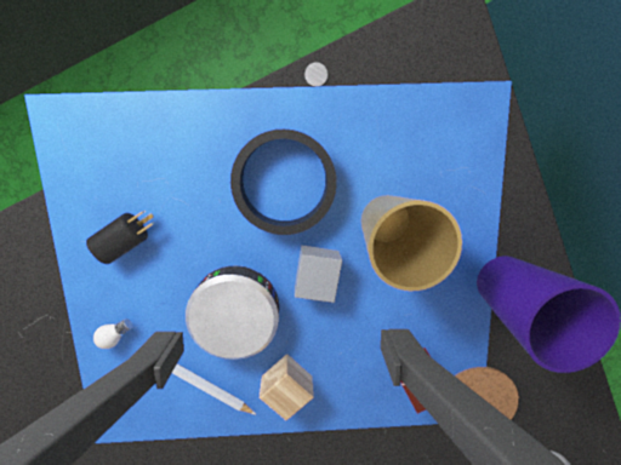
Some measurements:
[request] Along the viewing direction, how far away is the can seen at 233,313?
a: 4.4 in
b: 2.5 in
c: 7.8 in
d: 13.9 in
[reply] d: 13.9 in
[request] Along the viewing direction, how far away is the point at 600,64?
a: 23.6 in
b: 49.6 in
c: 104.0 in
[reply] a: 23.6 in
[request] Along the viewing direction, how far away is the cup seen at 410,241?
a: 27.2 in
b: 104.4 in
c: 53.3 in
d: 13.9 in
[reply] d: 13.9 in
[request] Along the viewing direction, how far away is the block seen at 318,274?
a: 23.0 in
b: 13.8 in
c: 8.3 in
d: 5.0 in
[reply] b: 13.8 in
[request] Along the viewing direction, how far away is the plug seen at 118,237?
a: 61.0 in
b: 13.3 in
c: 28.4 in
[reply] b: 13.3 in
